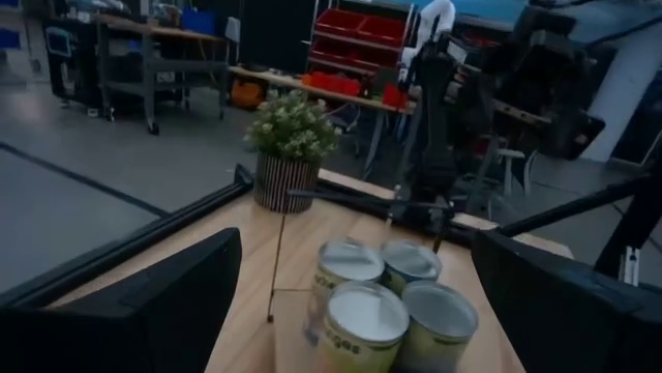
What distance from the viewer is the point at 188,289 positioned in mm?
74

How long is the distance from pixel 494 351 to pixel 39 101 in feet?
16.278

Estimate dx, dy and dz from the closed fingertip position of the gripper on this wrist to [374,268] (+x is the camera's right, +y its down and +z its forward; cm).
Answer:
(3.2, 6.0, 22.5)

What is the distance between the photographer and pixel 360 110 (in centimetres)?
359.3

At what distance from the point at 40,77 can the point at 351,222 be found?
5826 mm

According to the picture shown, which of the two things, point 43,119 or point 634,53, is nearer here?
point 43,119

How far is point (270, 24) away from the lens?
418.8 centimetres

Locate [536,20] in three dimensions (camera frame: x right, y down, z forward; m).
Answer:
(0.248, -0.206, 0.405)

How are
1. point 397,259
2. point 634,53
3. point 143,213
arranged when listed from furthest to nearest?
point 634,53, point 143,213, point 397,259

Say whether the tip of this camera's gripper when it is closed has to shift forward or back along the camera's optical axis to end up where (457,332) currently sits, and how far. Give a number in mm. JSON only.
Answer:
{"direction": "forward", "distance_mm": 161}

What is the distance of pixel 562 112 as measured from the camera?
0.381 metres

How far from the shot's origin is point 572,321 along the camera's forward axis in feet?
0.228

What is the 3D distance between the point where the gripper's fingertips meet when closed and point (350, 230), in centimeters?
57.9

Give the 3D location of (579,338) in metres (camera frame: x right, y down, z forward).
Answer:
(0.051, 0.031, 0.068)

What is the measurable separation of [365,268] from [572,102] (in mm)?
304

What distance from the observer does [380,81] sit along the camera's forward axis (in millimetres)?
3206

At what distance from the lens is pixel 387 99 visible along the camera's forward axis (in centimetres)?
297.3

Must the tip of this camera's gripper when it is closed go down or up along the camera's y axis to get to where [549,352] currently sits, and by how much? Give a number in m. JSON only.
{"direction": "down", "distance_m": 0.018}

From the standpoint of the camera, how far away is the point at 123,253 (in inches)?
18.60

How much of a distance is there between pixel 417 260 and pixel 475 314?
0.270 feet

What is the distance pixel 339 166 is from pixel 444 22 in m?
1.622

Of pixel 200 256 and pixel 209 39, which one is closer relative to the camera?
pixel 200 256

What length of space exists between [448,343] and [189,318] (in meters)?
0.248

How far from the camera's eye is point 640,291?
0.067 metres

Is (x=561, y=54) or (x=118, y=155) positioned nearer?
(x=561, y=54)

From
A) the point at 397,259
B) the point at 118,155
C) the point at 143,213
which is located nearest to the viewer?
the point at 397,259

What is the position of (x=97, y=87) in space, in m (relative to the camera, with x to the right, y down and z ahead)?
(-2.549, -1.101, 3.586)
